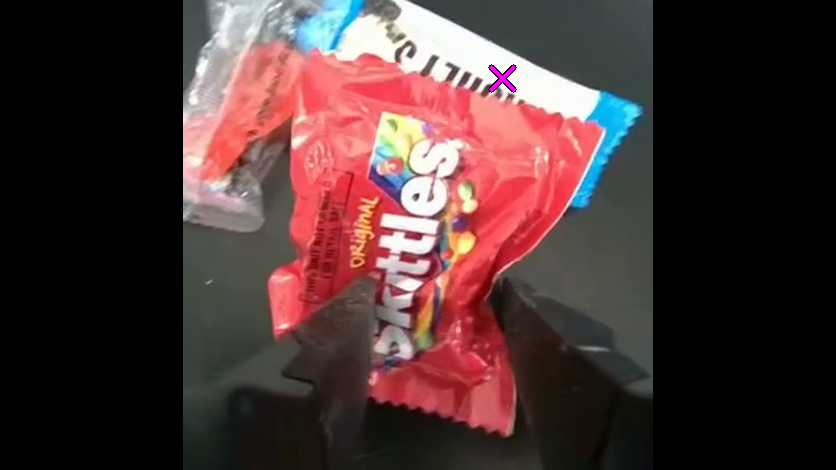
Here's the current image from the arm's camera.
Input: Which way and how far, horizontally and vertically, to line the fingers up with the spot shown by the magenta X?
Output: 1.6 cm right, 5.5 cm up
